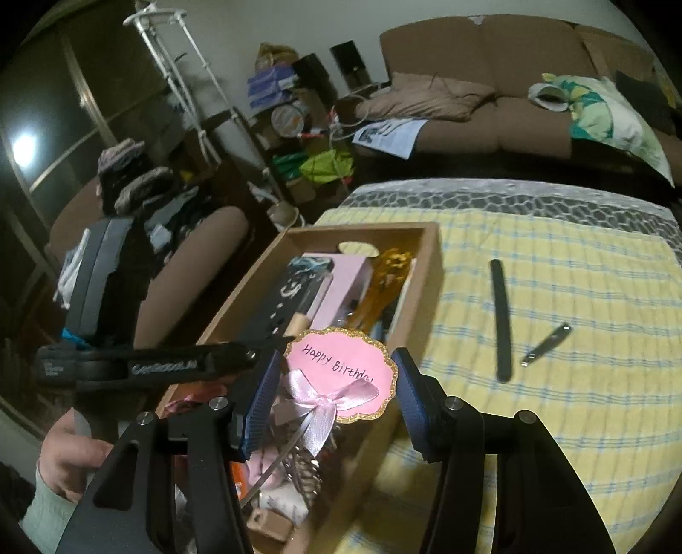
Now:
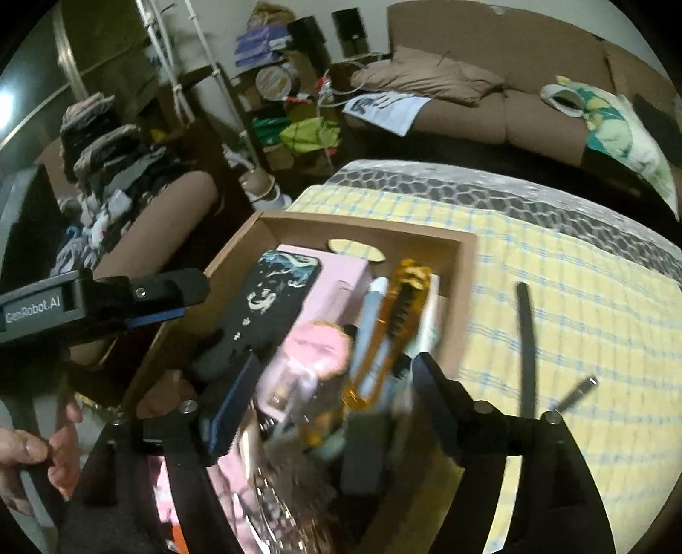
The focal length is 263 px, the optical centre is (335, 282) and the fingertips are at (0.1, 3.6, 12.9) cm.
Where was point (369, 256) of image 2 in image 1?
[368, 253]
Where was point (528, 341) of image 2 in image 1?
[501, 302]
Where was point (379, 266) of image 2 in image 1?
[375, 259]
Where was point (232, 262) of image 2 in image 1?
[265, 268]
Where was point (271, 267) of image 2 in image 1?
[297, 268]
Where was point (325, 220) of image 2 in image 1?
[334, 228]
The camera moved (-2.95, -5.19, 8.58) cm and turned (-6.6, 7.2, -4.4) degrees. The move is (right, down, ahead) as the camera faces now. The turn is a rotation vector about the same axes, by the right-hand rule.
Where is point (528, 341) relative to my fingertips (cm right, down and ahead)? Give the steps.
Same point in image 1: (501, 302)
Lens distortion: too large to triangulate
Depth by eye ≈ 20.2 cm
Right of the camera ≈ 19.0 cm
Down from the camera ≈ 5.7 cm
From the fingertips = (right, down, depth) − fingertips = (19.0, 5.7, 20.2) − (0.1, 3.6, 12.9) = (18.9, 2.1, 7.3) cm
Between the fingers? no
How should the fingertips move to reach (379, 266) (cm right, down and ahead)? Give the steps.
Same point in image 1: (375, 259)
Lens distortion: small
Corrected for the turn = (375, 259) rotated by (6.6, -7.2, 4.4) degrees = (345, 230)
Shift in y = 230 − 266 = -36 px
Pixels from centre = 230 − 282 = -52 px
Depth = (focal length × move down − pixels from centre × move ahead) / shift = (263 × (-5.19) − (-52) × 8.58) / (-36) = (-1364.97 − (-446.16)) / (-36) = -918.81 / (-36) = 25.5 cm
Right of the camera = (x − centre x) × depth / focal length = (379 − 335) × 25.5 / 263 = 4.3 cm
Down from the camera = (y − centre y) × depth / focal length = (266 − 282) × 25.5 / 263 = -1.6 cm
From the fingertips = (right, down, depth) − fingertips = (4.3, -1.6, 25.5) − (0.1, 3.6, 12.9) = (4.2, -5.2, 12.6) cm
Between the fingers? no
